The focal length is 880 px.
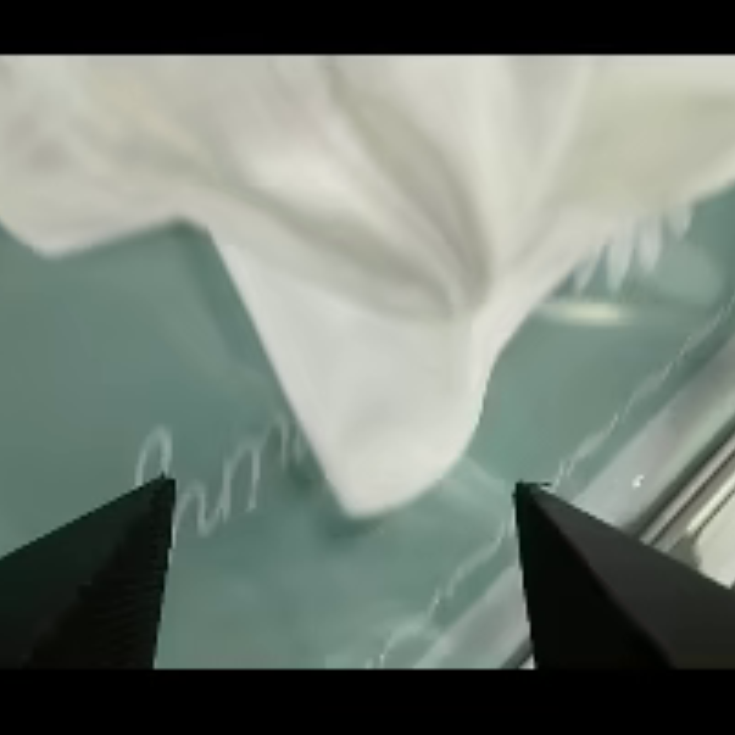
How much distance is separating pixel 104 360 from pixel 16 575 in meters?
0.133

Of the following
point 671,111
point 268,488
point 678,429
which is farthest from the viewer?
point 678,429

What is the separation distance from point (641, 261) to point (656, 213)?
0.060ft

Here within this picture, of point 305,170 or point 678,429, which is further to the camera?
point 678,429

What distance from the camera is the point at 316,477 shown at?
0.870 feet

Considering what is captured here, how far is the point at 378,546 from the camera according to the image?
292 millimetres

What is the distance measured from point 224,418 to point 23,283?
0.067 meters

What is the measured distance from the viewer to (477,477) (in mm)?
314

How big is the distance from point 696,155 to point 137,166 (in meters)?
0.224

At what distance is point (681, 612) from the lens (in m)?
0.079

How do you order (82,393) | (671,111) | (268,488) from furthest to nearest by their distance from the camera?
(671,111) > (268,488) > (82,393)

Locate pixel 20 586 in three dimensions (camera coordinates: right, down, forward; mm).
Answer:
(-32, 20, 81)

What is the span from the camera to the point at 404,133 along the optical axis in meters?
0.246

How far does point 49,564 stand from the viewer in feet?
0.283

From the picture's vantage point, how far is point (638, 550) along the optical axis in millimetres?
94

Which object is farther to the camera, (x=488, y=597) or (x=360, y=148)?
(x=488, y=597)

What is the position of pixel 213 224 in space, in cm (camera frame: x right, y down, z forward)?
(-3.8, -3.5, 21.8)

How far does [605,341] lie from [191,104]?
0.194m

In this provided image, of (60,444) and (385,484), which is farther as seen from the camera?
(385,484)

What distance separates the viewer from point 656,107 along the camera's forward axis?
0.310 metres

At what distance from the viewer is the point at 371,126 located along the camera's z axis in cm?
23.8

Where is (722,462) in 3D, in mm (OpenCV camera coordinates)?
(171, 46, 426)

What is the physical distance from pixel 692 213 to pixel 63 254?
248 mm
